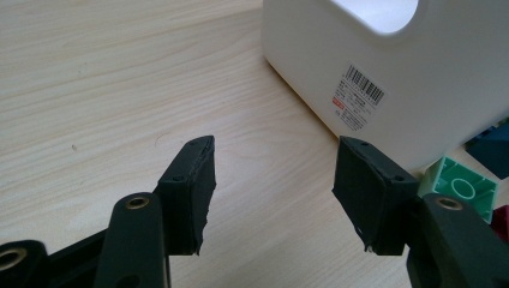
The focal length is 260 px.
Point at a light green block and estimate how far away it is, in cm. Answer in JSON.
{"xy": [449, 180], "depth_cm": 16.0}
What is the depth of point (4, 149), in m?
0.168
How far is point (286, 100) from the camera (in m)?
0.211
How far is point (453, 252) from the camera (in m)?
0.052
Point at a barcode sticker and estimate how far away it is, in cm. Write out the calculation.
Location: (359, 97)
Edges: (337, 85), (373, 113)
Size in pixels = sqrt((373 - 337)^2 + (113 - 85)^2) = 46 px
Real size ≈ 2.7 cm
Depth = focal length * real size / size in pixels = 260 * 2.7 / 46 = 15.3 cm
